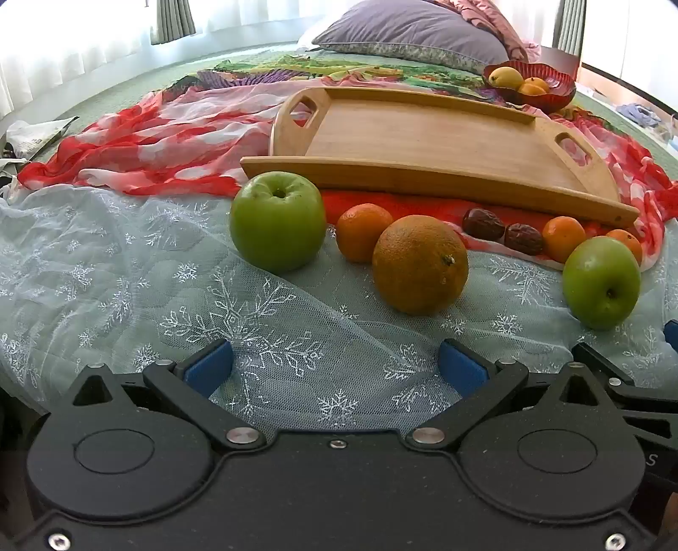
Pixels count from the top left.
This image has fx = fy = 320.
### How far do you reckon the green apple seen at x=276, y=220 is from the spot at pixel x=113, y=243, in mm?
155 mm

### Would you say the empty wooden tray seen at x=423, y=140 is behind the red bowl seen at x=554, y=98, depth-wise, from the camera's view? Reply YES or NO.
NO

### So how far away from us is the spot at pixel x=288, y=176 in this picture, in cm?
17.4 cm

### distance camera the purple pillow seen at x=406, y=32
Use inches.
31.3 in

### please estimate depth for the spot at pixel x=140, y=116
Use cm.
41.8 cm

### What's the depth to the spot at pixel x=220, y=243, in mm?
199 mm

